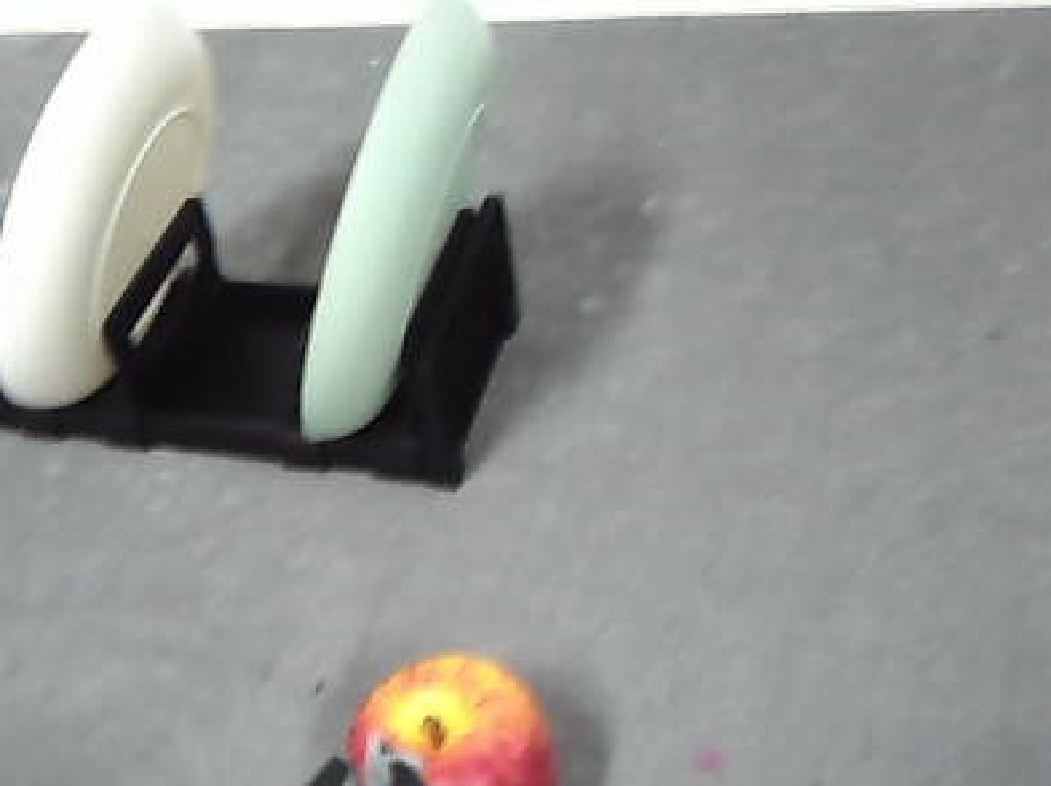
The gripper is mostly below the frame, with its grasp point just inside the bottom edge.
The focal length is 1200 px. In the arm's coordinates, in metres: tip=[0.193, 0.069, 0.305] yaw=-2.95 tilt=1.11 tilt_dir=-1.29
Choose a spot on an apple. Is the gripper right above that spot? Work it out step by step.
Apple: at (458, 747)
Going straight down, the gripper lands: below the image
Error right in the image ≈ -0.010 m
Error up in the image ≈ 0.149 m
Image right, in the arm's axes = (cos(yaw), sin(yaw)) = (cos(-2.95), sin(-2.95)) = (-0.982, -0.190)
Image up, in the arm's axes = (-sin(yaw), cos(yaw)) = (0.190, -0.982)
Move = error right * image right + error up * image up = -0.010 * (-0.982, -0.190) + 0.149 * (0.190, -0.982) = (0.038, -0.144) m
Target = tip + move = (0.193, 0.069) + (0.038, -0.144) = (0.231, -0.075) m
Distance to move = sqrt(0.038^2 + (-0.144)^2) = 0.149 m
Lined up (within 0.02 m)? 0.149 >= 0.02, so no
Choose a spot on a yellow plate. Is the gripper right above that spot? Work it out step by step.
Yellow plate: at (105, 201)
Going straight down, the gripper lands: below the image
Error right in the image ≈ -0.138 m
Error up in the image ≈ 0.371 m
Image right, in the arm's axes = (cos(yaw), sin(yaw)) = (cos(-2.95), sin(-2.95)) = (-0.982, -0.190)
Image up, in the arm's axes = (-sin(yaw), cos(yaw)) = (0.190, -0.982)
Move = error right * image right + error up * image up = -0.138 * (-0.982, -0.190) + 0.371 * (0.190, -0.982) = (0.206, -0.338) m
Target = tip + move = (0.193, 0.069) + (0.206, -0.338) = (0.399, -0.269) m
Distance to move = sqrt(0.206^2 + (-0.338)^2) = 0.396 m
Lined up (within 0.02 m)? 0.396 >= 0.02, so no
